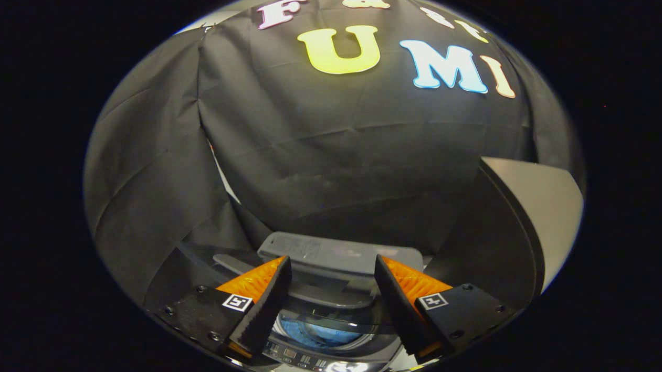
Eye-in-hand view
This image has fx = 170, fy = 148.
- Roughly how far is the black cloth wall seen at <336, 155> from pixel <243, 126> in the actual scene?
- 329 mm.
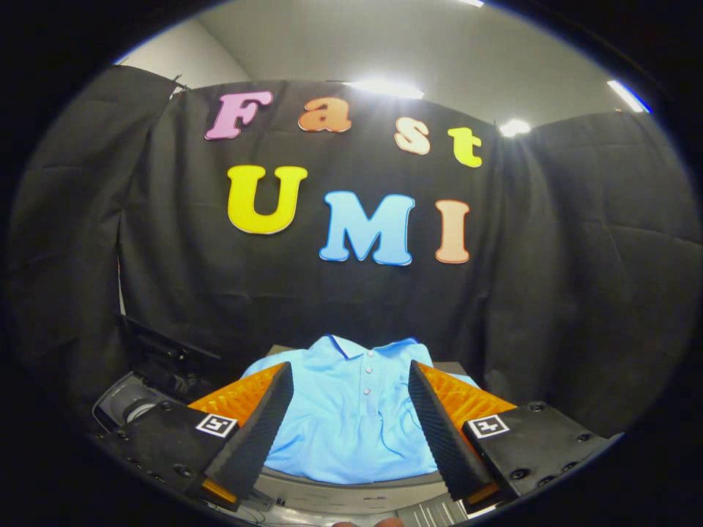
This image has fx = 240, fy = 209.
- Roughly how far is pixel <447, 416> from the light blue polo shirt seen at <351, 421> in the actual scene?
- 216 mm.
